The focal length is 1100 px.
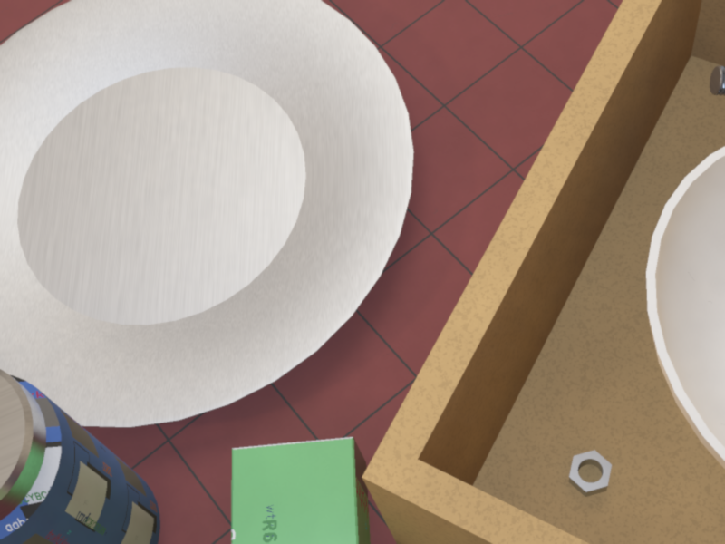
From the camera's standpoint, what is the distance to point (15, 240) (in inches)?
22.07

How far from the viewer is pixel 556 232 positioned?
0.421 metres

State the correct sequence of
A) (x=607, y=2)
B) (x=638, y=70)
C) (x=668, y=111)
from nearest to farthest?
(x=638, y=70), (x=668, y=111), (x=607, y=2)

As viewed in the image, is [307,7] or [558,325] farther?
[307,7]

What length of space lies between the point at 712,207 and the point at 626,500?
0.136 meters

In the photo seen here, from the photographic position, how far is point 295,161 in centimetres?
55.8

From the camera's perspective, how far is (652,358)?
1.592 feet

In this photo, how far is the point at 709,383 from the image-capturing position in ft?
1.236

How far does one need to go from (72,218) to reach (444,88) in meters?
0.203

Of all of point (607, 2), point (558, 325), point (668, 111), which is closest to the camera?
point (558, 325)

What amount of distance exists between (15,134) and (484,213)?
0.835ft

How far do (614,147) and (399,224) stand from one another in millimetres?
110

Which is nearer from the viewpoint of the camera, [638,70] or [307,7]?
[638,70]

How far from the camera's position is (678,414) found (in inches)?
18.60

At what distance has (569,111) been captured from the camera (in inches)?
16.17

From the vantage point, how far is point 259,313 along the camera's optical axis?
1.692 ft

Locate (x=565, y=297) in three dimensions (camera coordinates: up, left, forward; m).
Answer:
(-0.012, -0.092, 0.496)

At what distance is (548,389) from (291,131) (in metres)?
0.190

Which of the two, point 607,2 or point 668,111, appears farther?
point 607,2

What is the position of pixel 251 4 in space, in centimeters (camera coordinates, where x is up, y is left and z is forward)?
(14.5, 6.0, 59.5)

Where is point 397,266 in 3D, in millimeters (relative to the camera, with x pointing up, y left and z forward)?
(3, -17, 527)

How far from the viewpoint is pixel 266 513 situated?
44.3 centimetres

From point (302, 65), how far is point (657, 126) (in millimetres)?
184
